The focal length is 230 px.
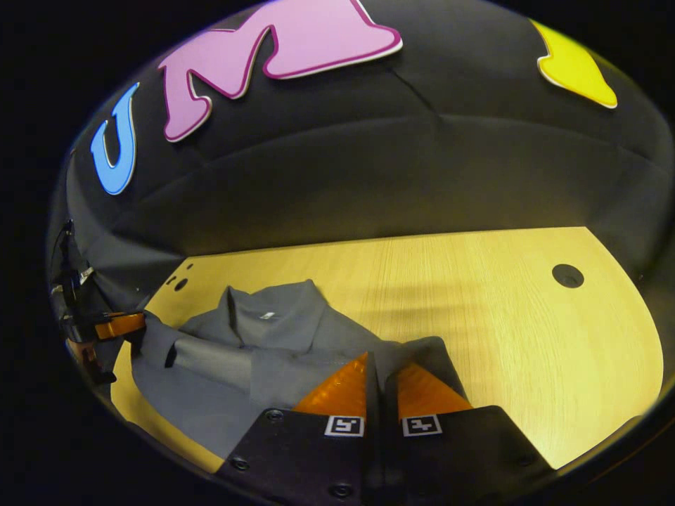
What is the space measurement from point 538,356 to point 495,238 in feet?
0.753

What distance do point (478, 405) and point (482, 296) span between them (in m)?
0.149

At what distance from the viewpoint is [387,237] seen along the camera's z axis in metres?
0.388

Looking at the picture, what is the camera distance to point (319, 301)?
0.944 ft

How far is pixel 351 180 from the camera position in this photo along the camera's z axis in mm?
293

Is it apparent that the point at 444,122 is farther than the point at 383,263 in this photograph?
No

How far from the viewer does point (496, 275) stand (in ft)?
0.793

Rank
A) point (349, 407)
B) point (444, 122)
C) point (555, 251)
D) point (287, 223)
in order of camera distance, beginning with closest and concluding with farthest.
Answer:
point (349, 407) < point (444, 122) < point (555, 251) < point (287, 223)

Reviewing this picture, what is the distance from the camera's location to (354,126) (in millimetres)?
222

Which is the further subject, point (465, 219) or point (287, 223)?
point (287, 223)

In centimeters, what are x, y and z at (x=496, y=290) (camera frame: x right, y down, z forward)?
(19.3, 5.3, 22.3)

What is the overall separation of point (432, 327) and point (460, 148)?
0.794ft

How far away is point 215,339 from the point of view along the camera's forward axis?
295 millimetres

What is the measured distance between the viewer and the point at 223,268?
49.7cm

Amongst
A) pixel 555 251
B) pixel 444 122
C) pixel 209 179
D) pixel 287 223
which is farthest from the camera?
pixel 287 223

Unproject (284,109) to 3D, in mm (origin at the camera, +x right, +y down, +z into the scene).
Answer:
(-72, -190, 211)

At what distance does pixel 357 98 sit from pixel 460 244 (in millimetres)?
279

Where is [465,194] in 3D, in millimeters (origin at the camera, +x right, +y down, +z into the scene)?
(175, -96, 270)

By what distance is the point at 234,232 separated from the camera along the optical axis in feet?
1.482

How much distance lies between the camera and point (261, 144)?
258 mm

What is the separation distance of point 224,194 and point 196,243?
27.1cm

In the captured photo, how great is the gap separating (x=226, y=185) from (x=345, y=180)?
0.203m

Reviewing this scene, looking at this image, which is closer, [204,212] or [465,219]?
[465,219]
